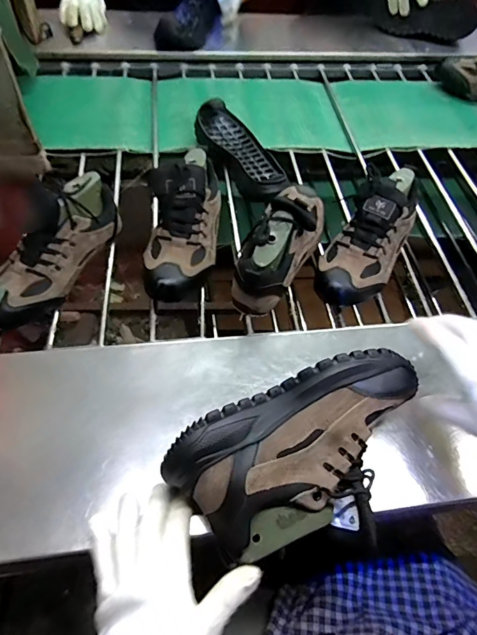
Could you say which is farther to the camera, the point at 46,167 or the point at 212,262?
the point at 46,167

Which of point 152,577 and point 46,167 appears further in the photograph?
point 46,167

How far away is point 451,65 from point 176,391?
103.8 cm

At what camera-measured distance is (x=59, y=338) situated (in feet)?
2.729

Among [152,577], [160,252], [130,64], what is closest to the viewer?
[152,577]

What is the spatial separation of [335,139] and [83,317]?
25.04 inches

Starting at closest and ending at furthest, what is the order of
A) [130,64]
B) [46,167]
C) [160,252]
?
1. [160,252]
2. [46,167]
3. [130,64]

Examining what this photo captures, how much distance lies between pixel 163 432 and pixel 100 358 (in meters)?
0.124

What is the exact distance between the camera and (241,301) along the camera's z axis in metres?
0.610

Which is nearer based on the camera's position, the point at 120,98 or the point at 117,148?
the point at 117,148

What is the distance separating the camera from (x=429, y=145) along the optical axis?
90.6cm

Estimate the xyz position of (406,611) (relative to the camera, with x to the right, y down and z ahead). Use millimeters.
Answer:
(202, 353, 515)

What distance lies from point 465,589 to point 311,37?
4.458 feet

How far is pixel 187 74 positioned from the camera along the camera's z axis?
3.380ft

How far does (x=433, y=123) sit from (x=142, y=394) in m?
0.864

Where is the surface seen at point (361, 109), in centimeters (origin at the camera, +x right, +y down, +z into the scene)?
(27.9, -47.4, 97.5)

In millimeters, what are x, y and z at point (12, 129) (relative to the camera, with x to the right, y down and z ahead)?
(-372, -310, 705)

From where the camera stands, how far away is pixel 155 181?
0.609 metres

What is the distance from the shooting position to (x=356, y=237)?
0.628m

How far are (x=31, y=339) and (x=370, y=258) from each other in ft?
2.021

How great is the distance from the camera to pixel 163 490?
17.16 inches

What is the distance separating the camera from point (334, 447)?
0.413 m

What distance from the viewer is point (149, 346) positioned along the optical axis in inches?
21.76
